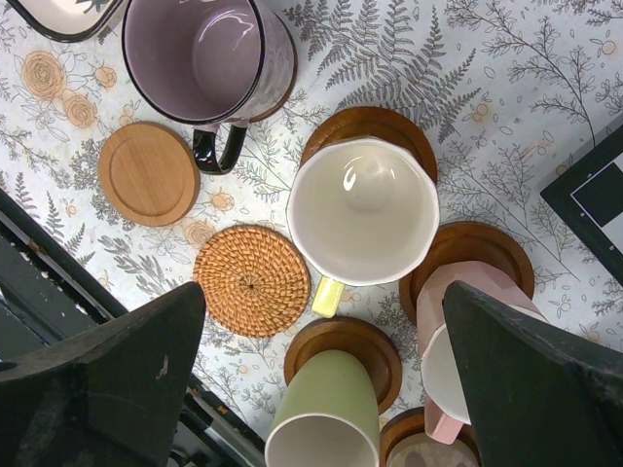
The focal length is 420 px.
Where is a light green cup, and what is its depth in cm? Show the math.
Position in the image: (323, 435)
Edge pixels: (278, 408), (377, 408)
Size in pixels = 377 - 278 = 99 px
Actual size ~ 7.4 cm
Depth = focal length * actual size / size in pixels = 420 * 7.4 / 99 = 31.4 cm
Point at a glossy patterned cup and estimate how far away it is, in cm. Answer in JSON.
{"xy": [208, 49], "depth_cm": 32.6}
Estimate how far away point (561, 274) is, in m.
0.347
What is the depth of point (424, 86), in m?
0.321
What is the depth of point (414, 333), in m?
0.379
